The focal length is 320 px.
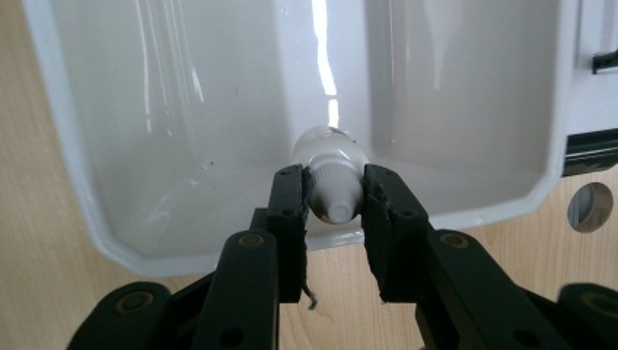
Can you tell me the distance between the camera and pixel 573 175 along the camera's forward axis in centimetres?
28.4

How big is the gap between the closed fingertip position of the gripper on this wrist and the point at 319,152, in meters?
0.02

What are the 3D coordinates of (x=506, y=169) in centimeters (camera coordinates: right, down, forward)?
(9.3, -0.2, 14.8)

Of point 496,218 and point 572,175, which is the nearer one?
point 496,218

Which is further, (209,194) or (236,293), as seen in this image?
(209,194)

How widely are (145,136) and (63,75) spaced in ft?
0.40

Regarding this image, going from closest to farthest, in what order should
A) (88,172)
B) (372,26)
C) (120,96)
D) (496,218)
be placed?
1. (88,172)
2. (496,218)
3. (120,96)
4. (372,26)

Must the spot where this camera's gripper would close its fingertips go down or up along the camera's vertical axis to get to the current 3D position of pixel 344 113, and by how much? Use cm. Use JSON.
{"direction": "up", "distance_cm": 5.2}

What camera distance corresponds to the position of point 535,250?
29.2 centimetres

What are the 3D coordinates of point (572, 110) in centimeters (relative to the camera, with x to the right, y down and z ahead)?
(20.2, -4.9, 24.1)

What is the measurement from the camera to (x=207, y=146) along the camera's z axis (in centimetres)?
22.3

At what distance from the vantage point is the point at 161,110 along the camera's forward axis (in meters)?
0.21

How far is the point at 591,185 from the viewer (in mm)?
292

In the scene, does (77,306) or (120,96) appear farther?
(77,306)

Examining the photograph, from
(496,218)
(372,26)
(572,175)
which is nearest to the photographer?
(496,218)

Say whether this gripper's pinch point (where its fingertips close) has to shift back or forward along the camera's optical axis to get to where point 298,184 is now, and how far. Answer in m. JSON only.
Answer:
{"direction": "back", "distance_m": 0.019}

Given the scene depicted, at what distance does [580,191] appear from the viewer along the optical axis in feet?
0.95

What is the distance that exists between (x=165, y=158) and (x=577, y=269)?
0.39 meters

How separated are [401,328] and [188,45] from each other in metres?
0.29

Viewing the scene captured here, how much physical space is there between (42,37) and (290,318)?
0.24 meters

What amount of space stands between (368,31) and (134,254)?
0.20 metres

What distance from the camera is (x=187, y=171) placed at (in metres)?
0.22

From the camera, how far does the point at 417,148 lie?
0.23m

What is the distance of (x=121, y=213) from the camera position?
109mm

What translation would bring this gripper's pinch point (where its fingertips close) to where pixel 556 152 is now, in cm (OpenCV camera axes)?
(9.2, -1.6, 1.6)

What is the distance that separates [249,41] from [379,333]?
260mm

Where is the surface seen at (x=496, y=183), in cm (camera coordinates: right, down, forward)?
(8.7, 0.4, 14.5)
